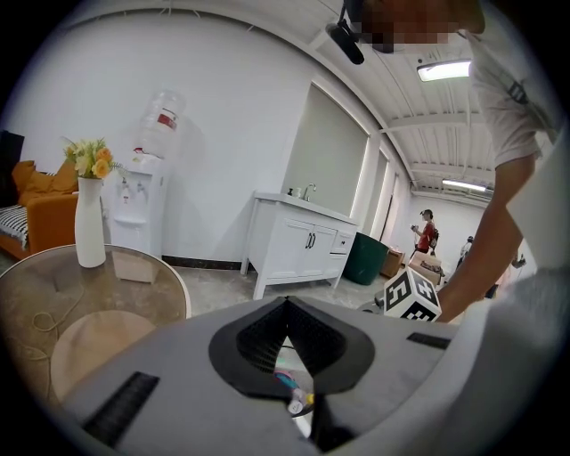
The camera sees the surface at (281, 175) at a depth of 130.7 centimeters.
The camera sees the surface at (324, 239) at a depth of 110.8 centimeters.
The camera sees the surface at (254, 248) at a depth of 112.1 centimeters.
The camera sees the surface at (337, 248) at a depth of 123.3 centimeters.
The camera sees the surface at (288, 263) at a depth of 97.8 centimeters.
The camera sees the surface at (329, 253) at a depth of 119.4 centimeters.
